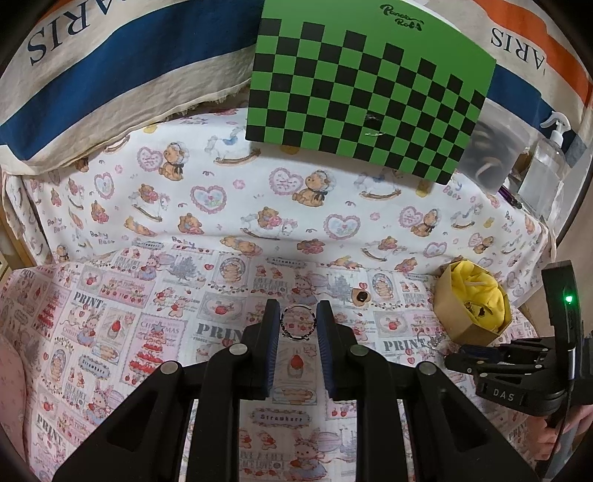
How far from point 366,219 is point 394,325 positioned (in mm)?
117

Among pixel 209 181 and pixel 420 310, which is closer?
pixel 209 181

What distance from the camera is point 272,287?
0.227 meters

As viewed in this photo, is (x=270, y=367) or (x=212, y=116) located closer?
(x=270, y=367)

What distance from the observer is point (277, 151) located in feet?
0.566

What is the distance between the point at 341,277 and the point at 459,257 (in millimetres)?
178

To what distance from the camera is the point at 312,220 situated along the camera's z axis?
8.57 inches

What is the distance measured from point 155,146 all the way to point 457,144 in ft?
0.846

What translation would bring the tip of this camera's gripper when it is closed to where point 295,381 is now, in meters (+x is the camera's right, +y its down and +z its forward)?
(0.000, 0.072, 0.029)

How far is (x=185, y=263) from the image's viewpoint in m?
0.231

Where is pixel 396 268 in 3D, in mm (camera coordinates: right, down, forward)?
(131, 28, 274)

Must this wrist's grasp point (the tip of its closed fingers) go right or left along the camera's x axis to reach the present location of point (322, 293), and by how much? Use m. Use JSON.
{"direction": "right", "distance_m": 0.030}

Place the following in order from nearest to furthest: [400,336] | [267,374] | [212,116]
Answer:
[267,374] < [212,116] < [400,336]

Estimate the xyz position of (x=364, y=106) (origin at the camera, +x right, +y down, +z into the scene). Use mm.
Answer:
(46, -94, 125)

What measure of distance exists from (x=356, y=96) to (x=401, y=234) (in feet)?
0.511

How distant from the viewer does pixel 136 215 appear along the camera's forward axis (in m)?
0.212

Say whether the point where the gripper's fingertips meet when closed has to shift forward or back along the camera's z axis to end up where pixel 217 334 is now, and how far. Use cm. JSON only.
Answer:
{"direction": "forward", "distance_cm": 4.6}

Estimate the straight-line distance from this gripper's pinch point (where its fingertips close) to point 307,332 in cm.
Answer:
7.9

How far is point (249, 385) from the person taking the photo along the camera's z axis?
65mm

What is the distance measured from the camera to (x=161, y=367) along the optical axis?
63 millimetres

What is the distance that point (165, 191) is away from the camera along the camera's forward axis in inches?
7.62

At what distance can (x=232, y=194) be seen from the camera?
197 mm

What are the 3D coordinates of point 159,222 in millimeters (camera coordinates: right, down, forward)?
(-149, -28, 219)

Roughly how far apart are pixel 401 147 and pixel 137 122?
0.229 metres

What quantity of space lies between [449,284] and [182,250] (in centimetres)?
31.9

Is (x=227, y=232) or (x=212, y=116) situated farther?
(x=227, y=232)

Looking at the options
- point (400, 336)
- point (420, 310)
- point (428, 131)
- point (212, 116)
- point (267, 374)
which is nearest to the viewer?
point (267, 374)
